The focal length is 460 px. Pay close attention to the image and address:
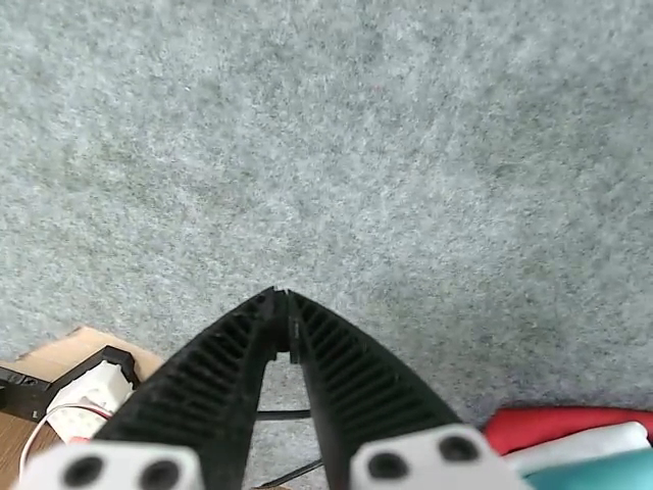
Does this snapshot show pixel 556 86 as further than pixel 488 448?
Yes

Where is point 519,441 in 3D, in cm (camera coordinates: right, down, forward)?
(10.1, 10.4, 23.7)

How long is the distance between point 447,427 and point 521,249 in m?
0.137

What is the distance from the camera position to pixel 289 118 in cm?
18.1

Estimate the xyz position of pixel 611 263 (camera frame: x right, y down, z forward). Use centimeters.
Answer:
(12.4, 1.1, 19.8)

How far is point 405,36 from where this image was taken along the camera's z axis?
0.526 feet

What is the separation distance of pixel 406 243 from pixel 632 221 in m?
0.089

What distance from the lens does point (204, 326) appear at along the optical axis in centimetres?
25.1

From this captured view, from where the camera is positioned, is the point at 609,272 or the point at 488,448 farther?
the point at 609,272

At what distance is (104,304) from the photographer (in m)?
0.251

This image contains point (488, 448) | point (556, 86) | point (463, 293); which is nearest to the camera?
point (488, 448)

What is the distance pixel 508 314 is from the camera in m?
0.220

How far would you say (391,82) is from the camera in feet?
0.555

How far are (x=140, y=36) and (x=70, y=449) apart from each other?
0.484ft

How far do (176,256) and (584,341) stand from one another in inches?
7.91

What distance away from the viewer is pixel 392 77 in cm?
16.8

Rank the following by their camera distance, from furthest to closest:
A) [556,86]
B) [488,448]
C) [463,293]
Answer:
[463,293]
[556,86]
[488,448]

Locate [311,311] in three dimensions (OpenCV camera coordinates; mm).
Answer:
(-2, 20, 124)

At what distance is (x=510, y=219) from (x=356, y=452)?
5.62 inches

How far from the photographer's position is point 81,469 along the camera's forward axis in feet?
0.240

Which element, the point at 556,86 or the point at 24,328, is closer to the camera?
the point at 556,86

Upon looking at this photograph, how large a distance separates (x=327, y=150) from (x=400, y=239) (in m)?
0.052

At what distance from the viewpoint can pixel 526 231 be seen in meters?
0.195
